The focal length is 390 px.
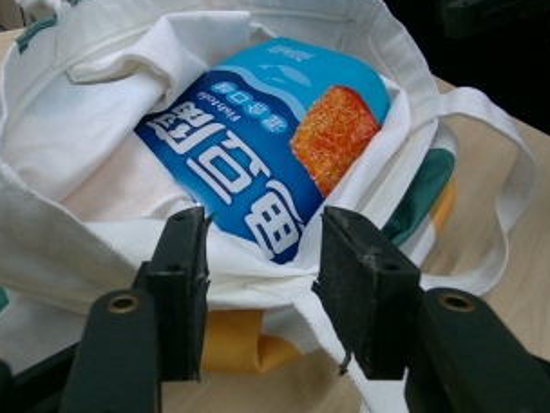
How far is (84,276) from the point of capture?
12.1cm

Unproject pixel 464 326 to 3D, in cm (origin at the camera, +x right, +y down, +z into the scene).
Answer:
(3.0, 1.9, 6.5)

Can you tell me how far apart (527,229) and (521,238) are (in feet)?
0.059

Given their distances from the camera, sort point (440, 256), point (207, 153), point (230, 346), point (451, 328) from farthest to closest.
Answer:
point (440, 256), point (207, 153), point (230, 346), point (451, 328)

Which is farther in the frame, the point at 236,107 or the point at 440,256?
the point at 440,256

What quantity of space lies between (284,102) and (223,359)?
0.542 ft

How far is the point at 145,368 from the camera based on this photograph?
0.173ft

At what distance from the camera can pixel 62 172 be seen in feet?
0.499

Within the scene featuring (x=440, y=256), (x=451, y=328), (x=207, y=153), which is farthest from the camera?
(x=440, y=256)

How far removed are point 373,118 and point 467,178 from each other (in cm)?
18.7

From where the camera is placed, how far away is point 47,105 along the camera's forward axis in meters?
0.181

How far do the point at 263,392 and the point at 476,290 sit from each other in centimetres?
15.4

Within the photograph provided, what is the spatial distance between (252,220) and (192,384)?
0.094 meters

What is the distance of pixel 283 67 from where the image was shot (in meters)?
0.285

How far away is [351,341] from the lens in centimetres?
8.5

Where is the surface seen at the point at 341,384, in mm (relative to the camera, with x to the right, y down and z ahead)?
(38, 103, 230)

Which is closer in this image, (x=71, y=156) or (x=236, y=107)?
(x=71, y=156)

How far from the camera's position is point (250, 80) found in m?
0.269

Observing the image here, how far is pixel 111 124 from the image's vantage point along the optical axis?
182 mm

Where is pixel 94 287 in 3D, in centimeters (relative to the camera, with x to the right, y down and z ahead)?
(-5.9, 2.7, 12.3)

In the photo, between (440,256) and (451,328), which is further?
(440,256)

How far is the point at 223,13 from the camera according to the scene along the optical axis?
286 millimetres

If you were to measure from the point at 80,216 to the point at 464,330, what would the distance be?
0.482ft
